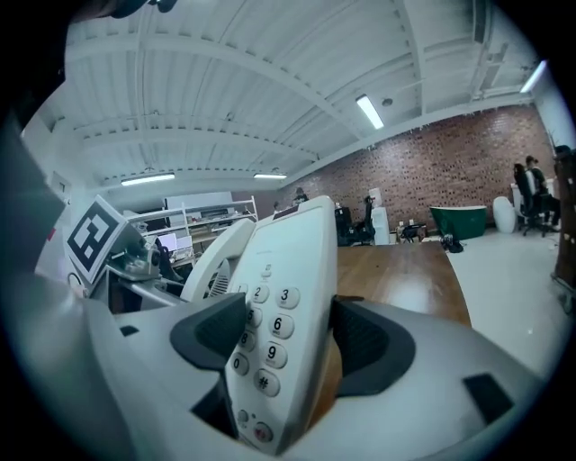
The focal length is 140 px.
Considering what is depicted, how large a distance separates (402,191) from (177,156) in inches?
195.60

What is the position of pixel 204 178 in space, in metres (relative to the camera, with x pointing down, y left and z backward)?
(-1.485, 2.498, -3.496)

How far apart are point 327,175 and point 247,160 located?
2.311m

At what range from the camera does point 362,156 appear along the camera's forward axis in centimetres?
295.3

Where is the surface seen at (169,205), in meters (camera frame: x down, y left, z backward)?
(-0.923, 4.761, -4.325)

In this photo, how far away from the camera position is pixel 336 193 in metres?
3.725

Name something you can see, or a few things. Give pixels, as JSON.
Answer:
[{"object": "keypad", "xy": [274, 328]}]

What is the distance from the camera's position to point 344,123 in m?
2.229

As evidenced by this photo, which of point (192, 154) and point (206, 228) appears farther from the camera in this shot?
point (206, 228)

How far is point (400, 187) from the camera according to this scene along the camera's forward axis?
2.470 metres

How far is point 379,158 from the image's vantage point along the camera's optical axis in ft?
8.734

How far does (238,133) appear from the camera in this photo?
2187mm

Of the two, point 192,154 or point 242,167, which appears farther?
point 242,167

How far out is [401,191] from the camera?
247.1 centimetres

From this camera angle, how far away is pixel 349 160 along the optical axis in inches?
127.15

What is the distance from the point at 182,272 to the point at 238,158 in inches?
112.78

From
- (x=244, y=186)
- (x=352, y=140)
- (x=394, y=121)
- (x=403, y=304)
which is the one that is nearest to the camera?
(x=403, y=304)

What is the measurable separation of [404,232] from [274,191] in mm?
4602
